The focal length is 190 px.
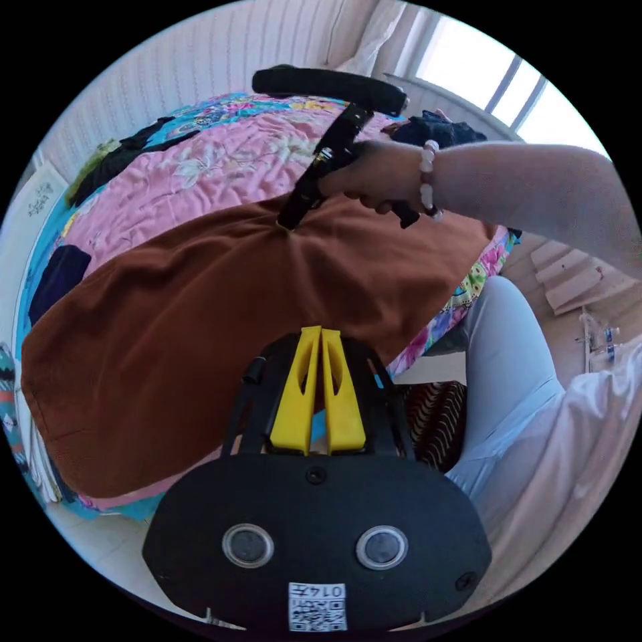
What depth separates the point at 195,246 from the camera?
0.660 ft

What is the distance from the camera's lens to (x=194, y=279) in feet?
0.624

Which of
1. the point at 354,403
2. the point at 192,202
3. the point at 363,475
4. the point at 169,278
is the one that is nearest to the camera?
the point at 363,475

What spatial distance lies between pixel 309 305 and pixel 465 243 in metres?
0.360

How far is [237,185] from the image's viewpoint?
281 millimetres

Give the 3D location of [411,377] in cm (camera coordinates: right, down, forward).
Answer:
(43.4, 24.5, 84.0)

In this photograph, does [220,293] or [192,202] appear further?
[192,202]

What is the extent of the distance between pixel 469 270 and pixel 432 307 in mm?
145

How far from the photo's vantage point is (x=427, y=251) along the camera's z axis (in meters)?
0.273

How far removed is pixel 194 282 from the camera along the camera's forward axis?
189mm

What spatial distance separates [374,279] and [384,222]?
12.5 centimetres

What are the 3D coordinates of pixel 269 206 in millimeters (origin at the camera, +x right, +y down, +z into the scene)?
(-85, -193, 260)

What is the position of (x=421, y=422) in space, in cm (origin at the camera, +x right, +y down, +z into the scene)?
(20.6, 19.8, 33.0)

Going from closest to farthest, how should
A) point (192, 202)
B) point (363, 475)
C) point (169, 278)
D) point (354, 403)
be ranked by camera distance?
point (363, 475) < point (354, 403) < point (169, 278) < point (192, 202)

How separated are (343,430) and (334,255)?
223 millimetres

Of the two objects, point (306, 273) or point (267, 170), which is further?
point (267, 170)

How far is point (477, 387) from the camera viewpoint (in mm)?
278

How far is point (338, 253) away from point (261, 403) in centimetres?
22.2

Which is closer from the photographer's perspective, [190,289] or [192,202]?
[190,289]

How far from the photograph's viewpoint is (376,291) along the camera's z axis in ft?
0.769

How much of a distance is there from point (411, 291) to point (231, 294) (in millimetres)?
232

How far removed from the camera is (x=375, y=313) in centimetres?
22.6

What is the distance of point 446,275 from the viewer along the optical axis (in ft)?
0.859
